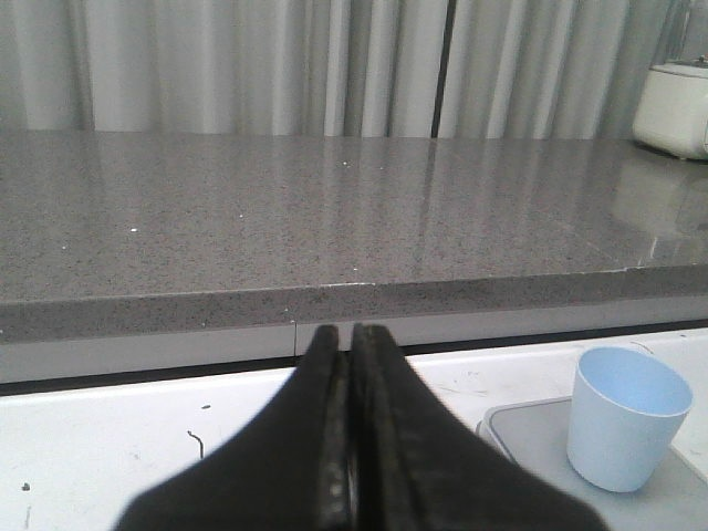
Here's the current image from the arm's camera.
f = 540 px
- depth to the white appliance at (x=672, y=94): 113.1 cm
- distance between the grey counter at (x=277, y=211) and the white appliance at (x=672, y=94): 90.3 cm
- nearer of the grey counter at (x=277, y=211) and the spot at (x=509, y=496): the spot at (x=509, y=496)
- estimated depth of the spot at (x=308, y=56): 111.2 cm
- measured depth of the spot at (x=542, y=24): 119.5 cm
- distance camera to the spot at (x=535, y=294): 60.3 cm
- distance from camera to the spot at (x=426, y=285): 56.3 cm
- camera range to the spot at (x=282, y=239): 63.4 cm
